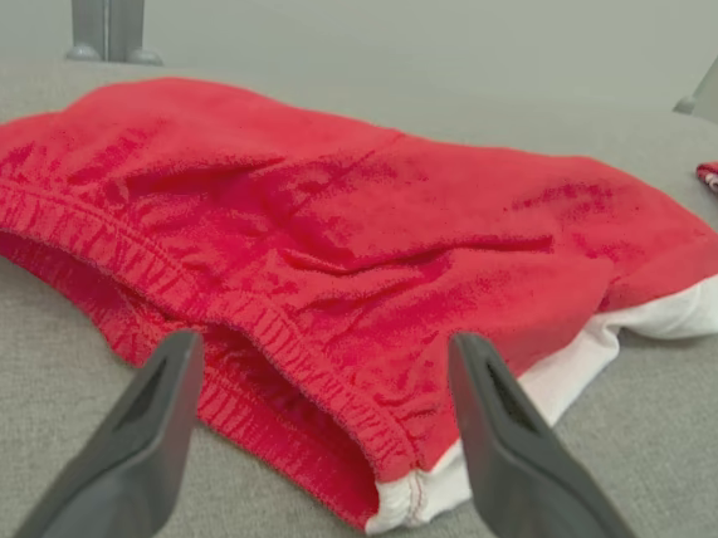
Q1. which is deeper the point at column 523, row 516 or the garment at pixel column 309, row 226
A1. The garment at pixel column 309, row 226.

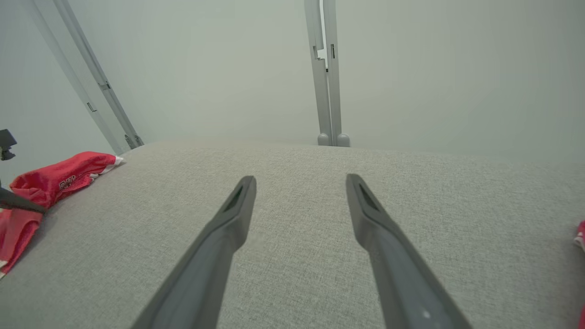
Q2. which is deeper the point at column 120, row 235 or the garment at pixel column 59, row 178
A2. The garment at pixel column 59, row 178.

